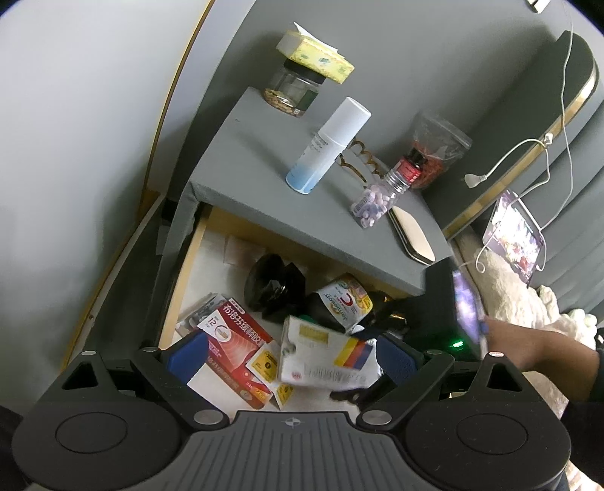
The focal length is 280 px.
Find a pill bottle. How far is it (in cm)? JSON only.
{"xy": [380, 196], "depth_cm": 30.9}
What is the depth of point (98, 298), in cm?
42.3
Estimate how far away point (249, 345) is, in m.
0.277
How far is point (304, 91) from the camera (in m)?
0.407
